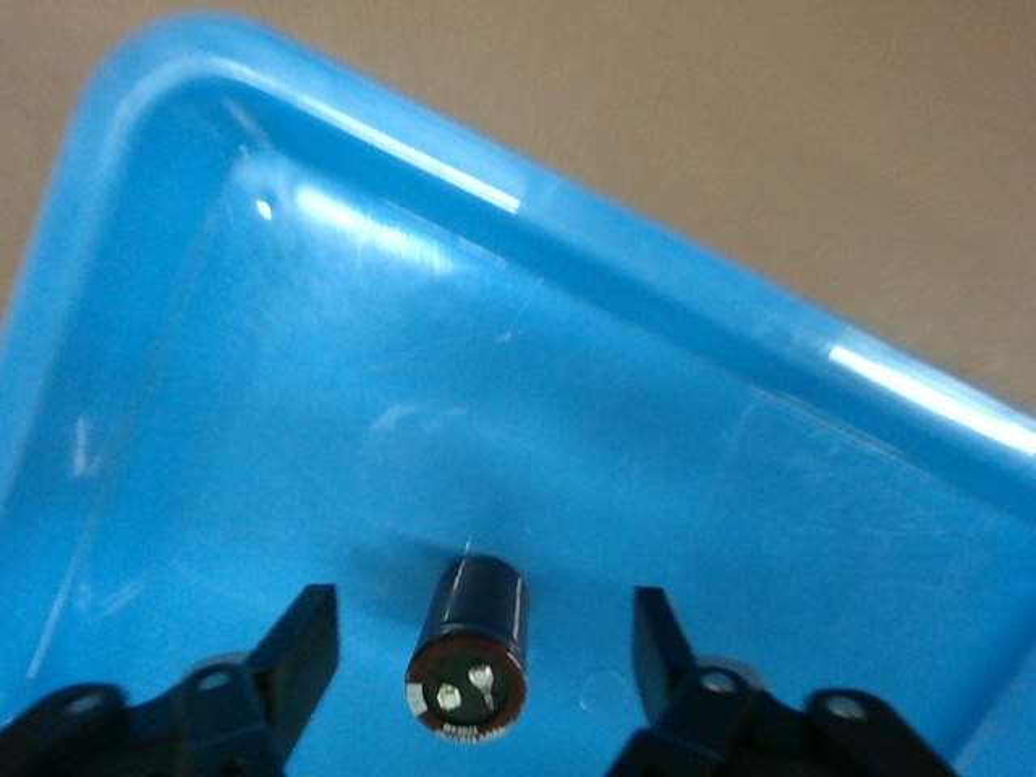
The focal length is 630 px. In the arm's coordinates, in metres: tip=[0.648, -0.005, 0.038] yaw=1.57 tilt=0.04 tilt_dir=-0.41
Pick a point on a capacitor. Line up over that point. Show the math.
Capacitor: pixel (471, 649)
Spot straight below the gripper: (483, 632)
Error right in the picture ≈ -0.003 m
Error up in the picture ≈ -0.001 m
Picture right, in the arm's axes = (cos(yaw), sin(yaw)) = (cos(1.57), sin(1.57)) = (0.001, 1.000)
Picture up, in the arm's axes = (-sin(yaw), cos(yaw)) = (-1.000, 0.001)
Move = error right × picture right + error up × picture up = -0.003 × (0.001, 1.000) + (-0.001) × (-1.000, 0.001) = (0.001, -0.003) m
Target = tip + move = (0.648, -0.005) + (0.001, -0.003) = (0.649, -0.008) m
Length of the move = √(0.001² + (-0.003)²) = 0.003 m
Lined up already (within 0.02 m)? 0.003 < 0.02, so yes
